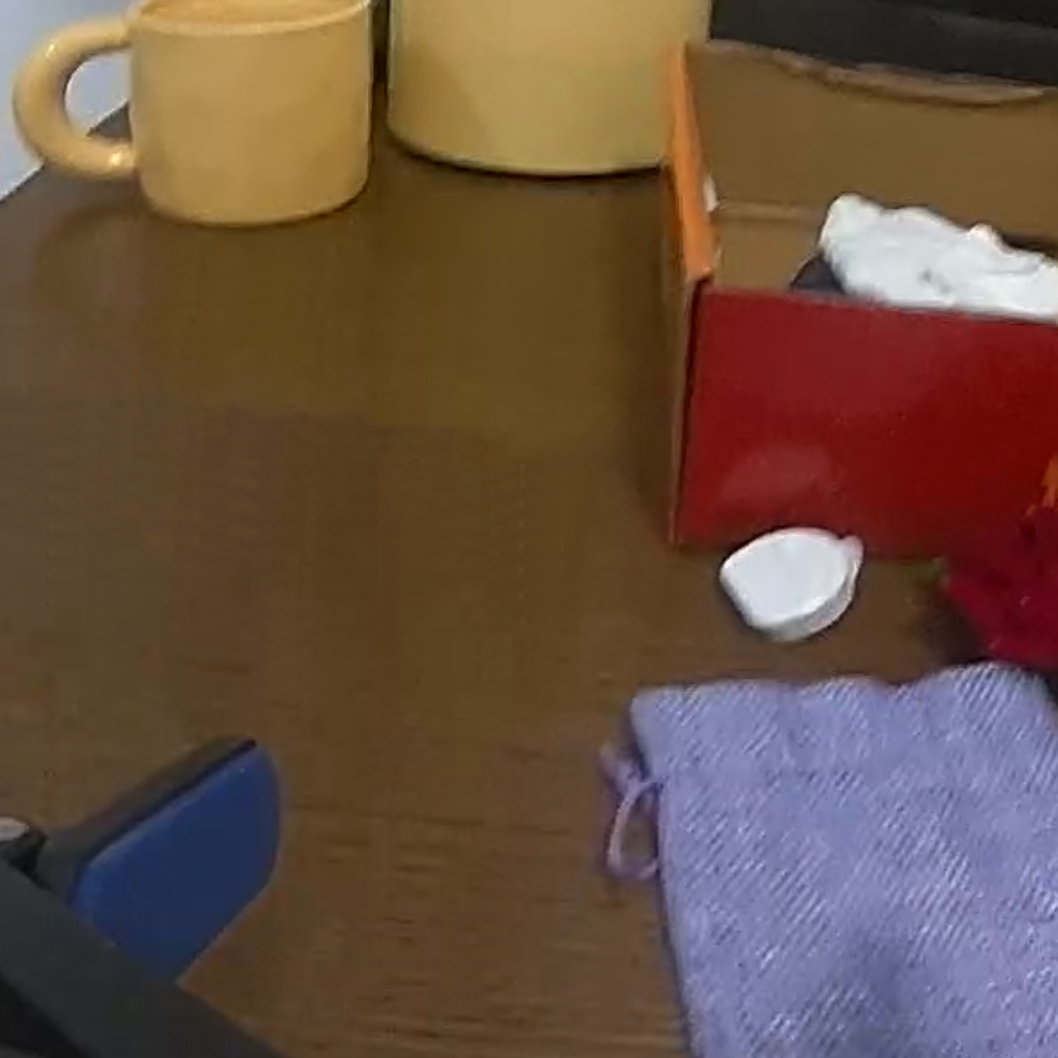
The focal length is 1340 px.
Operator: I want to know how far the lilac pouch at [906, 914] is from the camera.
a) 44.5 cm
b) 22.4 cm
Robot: b) 22.4 cm
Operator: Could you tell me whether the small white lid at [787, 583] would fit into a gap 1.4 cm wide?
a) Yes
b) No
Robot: b) No
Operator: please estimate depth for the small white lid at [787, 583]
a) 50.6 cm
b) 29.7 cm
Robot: b) 29.7 cm
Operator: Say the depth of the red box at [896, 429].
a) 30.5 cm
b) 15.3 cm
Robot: a) 30.5 cm
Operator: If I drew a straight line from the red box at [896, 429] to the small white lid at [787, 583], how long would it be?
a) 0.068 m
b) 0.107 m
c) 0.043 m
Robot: c) 0.043 m
